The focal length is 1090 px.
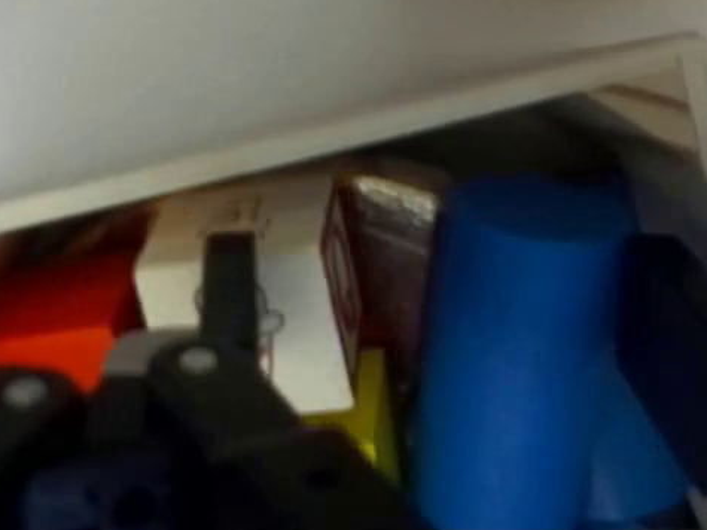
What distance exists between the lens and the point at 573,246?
6.64 inches

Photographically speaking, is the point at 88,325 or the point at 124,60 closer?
the point at 88,325

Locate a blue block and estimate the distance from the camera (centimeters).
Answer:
[521,350], 17.3 centimeters

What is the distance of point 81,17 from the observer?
21.6cm

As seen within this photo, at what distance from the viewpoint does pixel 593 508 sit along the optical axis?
0.619 ft

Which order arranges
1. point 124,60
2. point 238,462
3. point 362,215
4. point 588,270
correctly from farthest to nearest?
point 124,60
point 362,215
point 588,270
point 238,462

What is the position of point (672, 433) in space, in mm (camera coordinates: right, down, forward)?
(42, 22, 155)

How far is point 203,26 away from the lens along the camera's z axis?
217mm

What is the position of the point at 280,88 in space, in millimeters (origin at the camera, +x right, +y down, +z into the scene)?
(-15, -36, 220)

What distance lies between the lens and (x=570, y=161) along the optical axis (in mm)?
215

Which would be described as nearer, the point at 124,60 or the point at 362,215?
the point at 362,215

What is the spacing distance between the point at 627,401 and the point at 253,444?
96mm

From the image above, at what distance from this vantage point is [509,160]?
8.55 inches

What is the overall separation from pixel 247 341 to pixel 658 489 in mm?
87

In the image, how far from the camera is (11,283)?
0.19 meters

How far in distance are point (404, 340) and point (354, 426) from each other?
0.02 m

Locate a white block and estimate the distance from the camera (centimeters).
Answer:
(304, 276), 16.8 centimeters

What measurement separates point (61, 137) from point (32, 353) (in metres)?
0.06

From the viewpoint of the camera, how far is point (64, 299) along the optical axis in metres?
0.18
